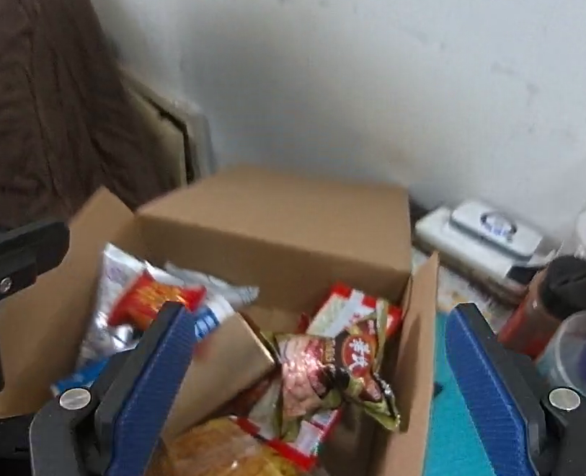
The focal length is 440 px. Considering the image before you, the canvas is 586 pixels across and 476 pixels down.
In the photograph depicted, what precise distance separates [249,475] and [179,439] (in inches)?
2.14

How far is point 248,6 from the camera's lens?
0.586 metres

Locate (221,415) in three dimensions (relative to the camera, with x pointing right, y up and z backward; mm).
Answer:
(-51, -125, -291)

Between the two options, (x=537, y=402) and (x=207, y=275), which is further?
(x=207, y=275)

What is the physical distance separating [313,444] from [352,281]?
132 millimetres

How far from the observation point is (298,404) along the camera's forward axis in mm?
251

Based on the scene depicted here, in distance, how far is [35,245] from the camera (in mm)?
129

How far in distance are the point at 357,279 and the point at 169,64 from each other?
27.69 inches

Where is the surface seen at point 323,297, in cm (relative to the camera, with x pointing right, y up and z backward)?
(2.5, -4.9, -36.6)

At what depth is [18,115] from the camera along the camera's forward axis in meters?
0.615

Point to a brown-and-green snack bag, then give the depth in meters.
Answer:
[341, 371], 0.240 meters

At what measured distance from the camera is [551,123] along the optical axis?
35.8 centimetres

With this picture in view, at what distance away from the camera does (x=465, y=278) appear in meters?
0.430

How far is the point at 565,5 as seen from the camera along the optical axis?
0.945 ft

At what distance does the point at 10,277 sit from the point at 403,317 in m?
0.265

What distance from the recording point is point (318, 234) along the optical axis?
1.194 ft

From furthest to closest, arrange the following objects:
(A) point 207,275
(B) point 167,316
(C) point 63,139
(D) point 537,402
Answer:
(C) point 63,139
(A) point 207,275
(B) point 167,316
(D) point 537,402

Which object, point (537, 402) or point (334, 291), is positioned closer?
point (537, 402)
